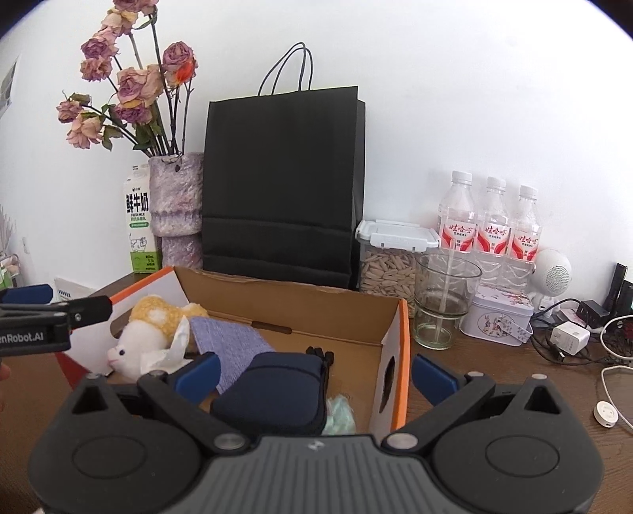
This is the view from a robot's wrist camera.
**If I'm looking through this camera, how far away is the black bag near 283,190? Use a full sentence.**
From the lens, the black bag near 283,190 is about 0.40 m away.

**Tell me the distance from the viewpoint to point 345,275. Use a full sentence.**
The estimated depth of point 345,275 from the camera is 0.42 m.

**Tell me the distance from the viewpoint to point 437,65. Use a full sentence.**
The distance between the lens and point 437,65 is 0.36 m.

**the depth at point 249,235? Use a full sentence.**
The camera is separated from point 249,235 by 0.44 m.

